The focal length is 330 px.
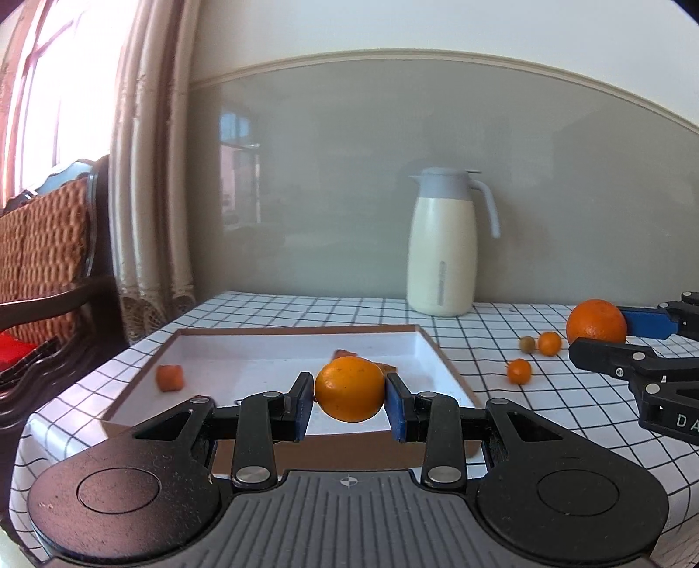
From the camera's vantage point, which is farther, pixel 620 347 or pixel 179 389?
pixel 179 389

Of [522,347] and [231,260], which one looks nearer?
[522,347]

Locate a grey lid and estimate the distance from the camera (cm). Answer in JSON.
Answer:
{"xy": [443, 185], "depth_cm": 54.1}

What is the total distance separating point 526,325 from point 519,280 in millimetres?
164

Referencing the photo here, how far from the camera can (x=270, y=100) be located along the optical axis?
64.7 centimetres

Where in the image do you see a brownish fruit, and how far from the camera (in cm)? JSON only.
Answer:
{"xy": [527, 344], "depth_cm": 43.2}

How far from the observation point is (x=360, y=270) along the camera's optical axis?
28.39 inches

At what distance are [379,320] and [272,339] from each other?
22.8 centimetres

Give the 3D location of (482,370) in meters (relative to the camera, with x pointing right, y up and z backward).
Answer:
(0.178, -0.092, -0.404)

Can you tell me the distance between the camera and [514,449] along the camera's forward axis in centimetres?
6.5

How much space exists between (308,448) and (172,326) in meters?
0.43

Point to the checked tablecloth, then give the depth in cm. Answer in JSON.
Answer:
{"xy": [481, 332], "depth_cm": 52.5}

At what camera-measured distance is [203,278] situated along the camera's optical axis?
78.6 cm

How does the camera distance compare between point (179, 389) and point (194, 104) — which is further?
point (194, 104)

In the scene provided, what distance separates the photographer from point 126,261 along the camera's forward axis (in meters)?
0.64

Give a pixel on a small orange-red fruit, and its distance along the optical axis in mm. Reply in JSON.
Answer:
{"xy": [169, 377], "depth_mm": 332}

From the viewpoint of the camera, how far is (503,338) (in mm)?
495

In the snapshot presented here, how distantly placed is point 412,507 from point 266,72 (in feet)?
2.80

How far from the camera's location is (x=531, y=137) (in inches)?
22.73

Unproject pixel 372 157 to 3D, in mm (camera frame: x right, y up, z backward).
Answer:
(51, 308, -652)

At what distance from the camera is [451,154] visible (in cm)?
62.2
